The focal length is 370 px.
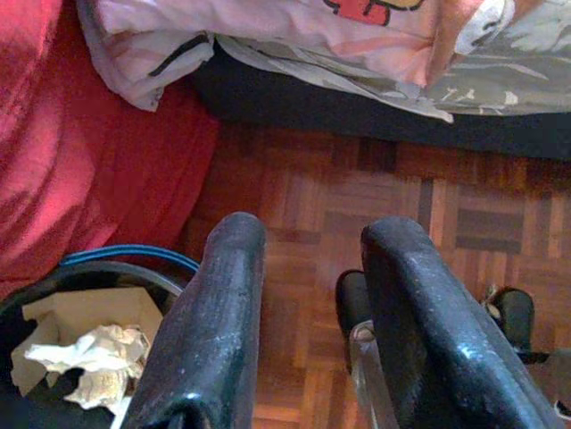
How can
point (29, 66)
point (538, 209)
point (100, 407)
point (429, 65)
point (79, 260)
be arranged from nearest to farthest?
1. point (29, 66)
2. point (429, 65)
3. point (79, 260)
4. point (100, 407)
5. point (538, 209)

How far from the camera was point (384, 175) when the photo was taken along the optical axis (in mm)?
701

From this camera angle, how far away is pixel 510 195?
692 mm

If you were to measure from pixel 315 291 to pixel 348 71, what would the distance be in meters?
0.429

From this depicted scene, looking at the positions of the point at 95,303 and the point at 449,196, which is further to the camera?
the point at 449,196

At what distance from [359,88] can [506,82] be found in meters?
0.160

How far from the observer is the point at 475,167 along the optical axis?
0.697 metres

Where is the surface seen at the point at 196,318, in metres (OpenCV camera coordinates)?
(-0.015, 0.018, 0.060)

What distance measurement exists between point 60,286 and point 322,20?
0.410 meters

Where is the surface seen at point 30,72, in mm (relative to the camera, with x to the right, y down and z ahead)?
(-183, -100, 256)

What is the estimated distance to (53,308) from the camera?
44.9 centimetres

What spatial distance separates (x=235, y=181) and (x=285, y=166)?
0.337 ft

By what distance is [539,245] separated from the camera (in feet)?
2.253

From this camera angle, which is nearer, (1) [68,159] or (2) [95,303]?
(1) [68,159]

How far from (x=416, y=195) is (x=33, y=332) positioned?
2.107 feet

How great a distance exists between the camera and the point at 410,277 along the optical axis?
6.9 cm

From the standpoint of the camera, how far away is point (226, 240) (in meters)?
0.082

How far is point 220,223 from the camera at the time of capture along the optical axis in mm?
95

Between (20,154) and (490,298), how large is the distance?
0.741 metres

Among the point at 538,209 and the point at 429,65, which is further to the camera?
the point at 538,209

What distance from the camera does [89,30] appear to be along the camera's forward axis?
0.325 metres

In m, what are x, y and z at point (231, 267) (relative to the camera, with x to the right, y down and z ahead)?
(-0.011, 0.011, 0.071)

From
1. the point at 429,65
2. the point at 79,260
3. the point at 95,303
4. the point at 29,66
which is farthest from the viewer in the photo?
the point at 95,303
